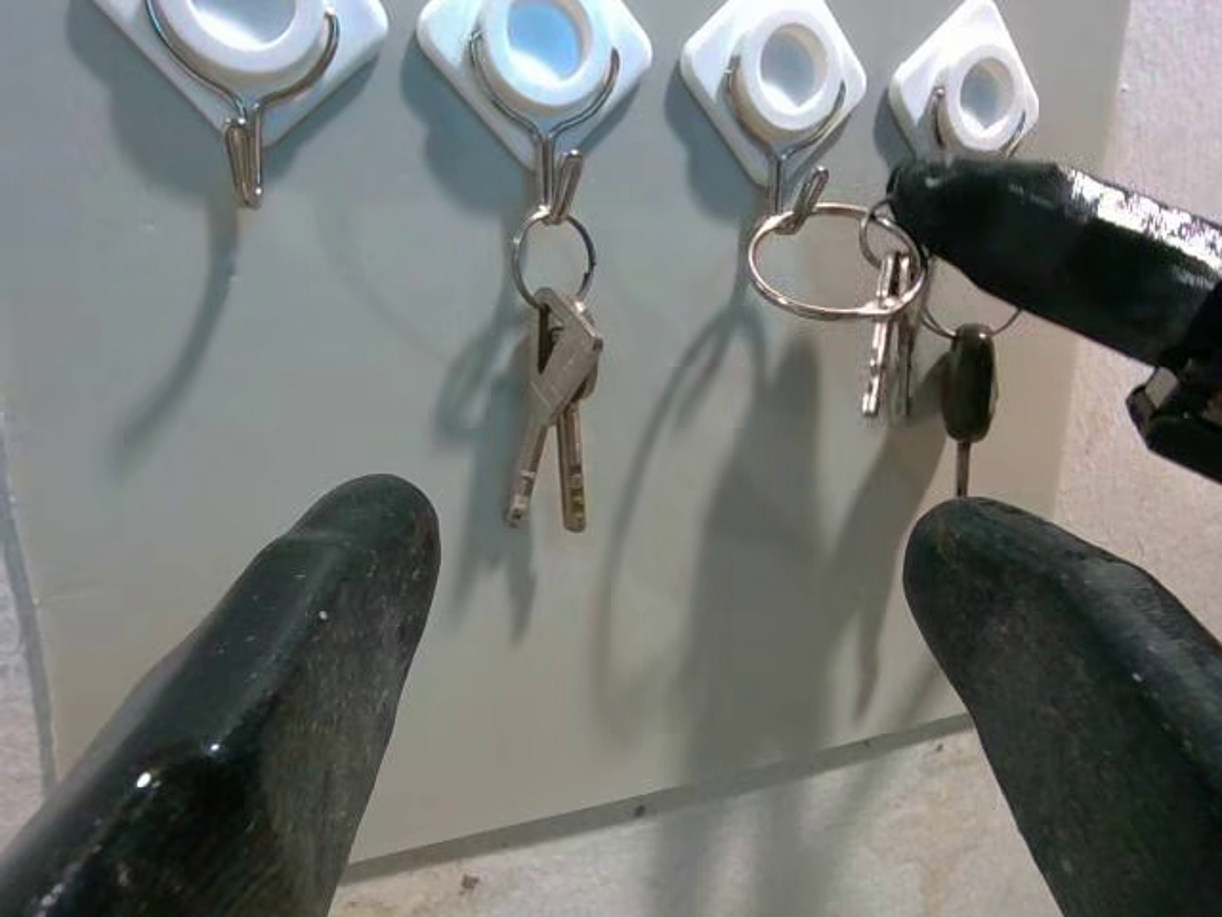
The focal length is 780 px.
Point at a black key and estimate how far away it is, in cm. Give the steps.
Position in the image: (970, 390)
Edge pixels: (942, 410), (993, 410)
Size in pixels = 993 - 942 = 51 px
Actual size ≈ 1.3 cm
Distance = focal length * actual size / size in pixels = 780 * 1.3 / 51 = 19.9 cm
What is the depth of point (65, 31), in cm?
13.5
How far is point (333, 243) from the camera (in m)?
0.159
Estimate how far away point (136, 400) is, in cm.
15.2
